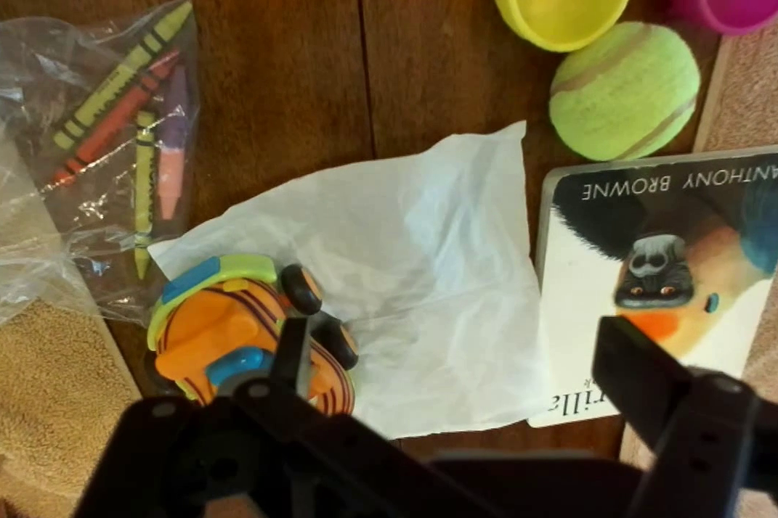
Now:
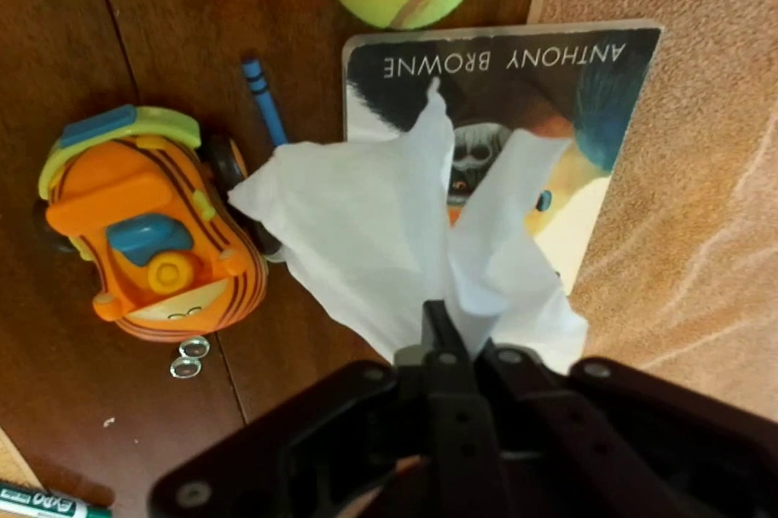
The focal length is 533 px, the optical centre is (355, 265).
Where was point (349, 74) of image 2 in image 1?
[553, 198]
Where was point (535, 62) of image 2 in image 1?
[707, 182]
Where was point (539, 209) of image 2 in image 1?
[707, 310]
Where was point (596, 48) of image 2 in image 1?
[758, 168]
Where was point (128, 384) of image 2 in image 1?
hidden
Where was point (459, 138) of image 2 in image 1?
[639, 249]
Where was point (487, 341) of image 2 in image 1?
moved
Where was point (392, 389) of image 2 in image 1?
on the gripper
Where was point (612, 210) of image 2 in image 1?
[768, 310]
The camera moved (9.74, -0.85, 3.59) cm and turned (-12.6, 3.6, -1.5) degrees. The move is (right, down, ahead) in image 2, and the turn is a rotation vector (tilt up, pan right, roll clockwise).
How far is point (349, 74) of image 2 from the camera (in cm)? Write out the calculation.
In image 1: (553, 198)
Lens distortion: small
With the camera's turn undone = (553, 198) rotated by (12.6, -3.6, 1.5) degrees = (528, 81)
Parallax in x = 528 - 349 = 179 px
Pixels from centre = 528 - 355 = 173 px
Depth = (focal length * move right - pixels from centre * move ahead) / parallax = (533 * 9.74 - 173 * 3.59) / 179 = (5191.42 - 621.07) / 179 = 4570.35 / 179 = 25.5 cm
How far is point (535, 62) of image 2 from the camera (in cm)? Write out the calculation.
In image 1: (707, 182)
Lens distortion: small
With the camera's turn undone = (707, 182) rotated by (12.6, -3.6, 1.5) degrees = (683, 71)
Parallax in x = 683 - 535 = 148 px
Pixels from centre = 683 - 355 = 328 px
Depth = (focal length * move right - pixels from centre * move ahead) / parallax = (533 * 9.74 - 328 * 3.59) / 148 = (5191.42 - 1177.52) / 148 = 4013.9 / 148 = 27.1 cm
